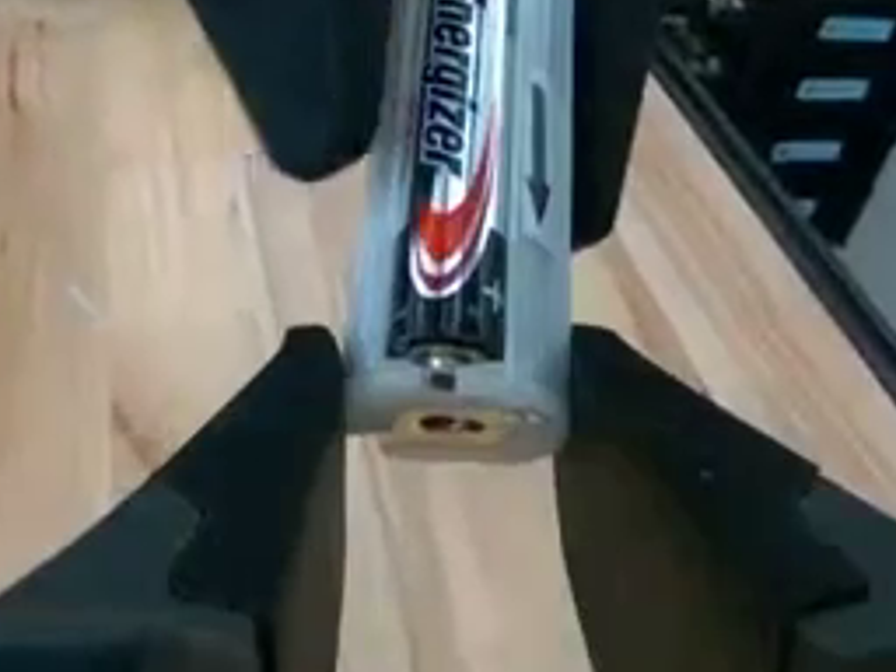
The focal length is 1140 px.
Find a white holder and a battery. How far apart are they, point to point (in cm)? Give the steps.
White holder: at (449, 390), depth ≈ 9.7 cm
Battery: at (467, 152), depth ≈ 10.8 cm
Gap in the image plane ≈ 2.1 cm
Depth gap = 10.8 - 9.7 = 1.1 cm
Distance = sqrt(gap in the image plane^2 + depth gap^2) = sqrt(2.1^2 + 1.1^2) = 2.4 cm
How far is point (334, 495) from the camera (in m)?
0.087
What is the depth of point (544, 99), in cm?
11.5
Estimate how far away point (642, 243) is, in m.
0.421
